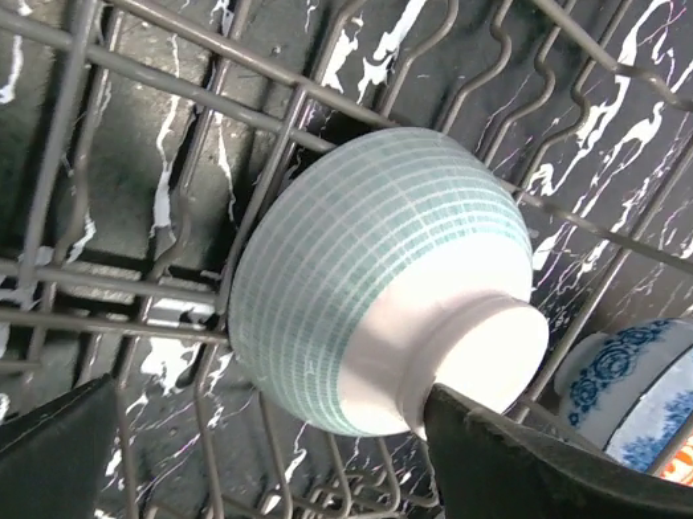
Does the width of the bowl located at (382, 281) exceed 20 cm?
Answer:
Nope.
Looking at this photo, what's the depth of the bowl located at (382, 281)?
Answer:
Around 13.6 cm.
